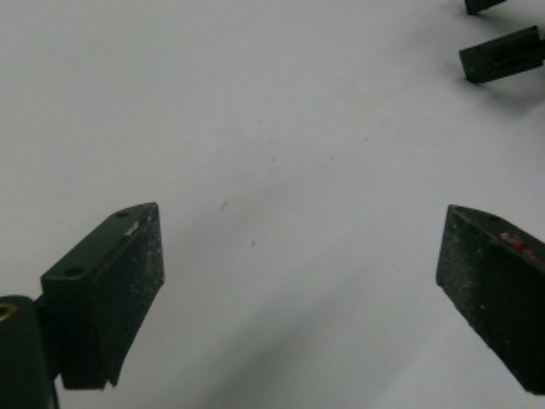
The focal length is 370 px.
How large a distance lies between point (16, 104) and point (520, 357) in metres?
0.224

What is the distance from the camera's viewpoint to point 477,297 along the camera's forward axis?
8.4cm

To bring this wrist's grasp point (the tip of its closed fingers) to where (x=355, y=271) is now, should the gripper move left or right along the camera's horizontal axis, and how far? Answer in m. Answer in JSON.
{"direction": "right", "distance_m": 0.029}

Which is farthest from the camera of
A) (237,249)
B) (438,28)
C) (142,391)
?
(438,28)

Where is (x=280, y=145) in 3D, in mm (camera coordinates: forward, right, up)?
(193, 4, 31)

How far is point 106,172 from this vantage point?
0.557 ft

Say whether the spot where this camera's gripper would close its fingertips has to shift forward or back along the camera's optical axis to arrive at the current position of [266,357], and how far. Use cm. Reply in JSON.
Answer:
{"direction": "forward", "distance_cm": 2.5}

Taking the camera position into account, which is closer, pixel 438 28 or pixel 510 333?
pixel 510 333

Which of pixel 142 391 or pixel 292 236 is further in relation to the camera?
pixel 292 236

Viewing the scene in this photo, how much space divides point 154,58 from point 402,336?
0.195m

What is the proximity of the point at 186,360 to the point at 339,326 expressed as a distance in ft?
0.200

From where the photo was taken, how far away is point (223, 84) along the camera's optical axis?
21.0 centimetres

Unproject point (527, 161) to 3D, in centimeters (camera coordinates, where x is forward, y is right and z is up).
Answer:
(21.2, 14.5, 2.5)

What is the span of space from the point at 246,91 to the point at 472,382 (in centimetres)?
17.5

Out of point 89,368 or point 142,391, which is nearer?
point 89,368

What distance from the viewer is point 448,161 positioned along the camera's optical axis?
0.203 metres

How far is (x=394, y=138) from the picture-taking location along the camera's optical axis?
20.6 centimetres

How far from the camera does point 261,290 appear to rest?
152 mm

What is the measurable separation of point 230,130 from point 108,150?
0.061m

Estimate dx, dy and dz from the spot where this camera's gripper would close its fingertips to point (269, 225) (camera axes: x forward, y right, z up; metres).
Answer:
(0.054, -0.008, -0.002)

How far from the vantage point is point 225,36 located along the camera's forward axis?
0.762ft

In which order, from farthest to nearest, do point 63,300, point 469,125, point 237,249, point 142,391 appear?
point 469,125 > point 237,249 > point 142,391 > point 63,300

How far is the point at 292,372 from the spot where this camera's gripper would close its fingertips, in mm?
60

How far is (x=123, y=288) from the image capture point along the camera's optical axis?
76mm

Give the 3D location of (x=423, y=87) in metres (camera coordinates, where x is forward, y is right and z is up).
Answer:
(0.232, 0.094, 0.073)

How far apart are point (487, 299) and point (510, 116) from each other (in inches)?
7.62

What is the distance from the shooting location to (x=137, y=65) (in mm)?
208
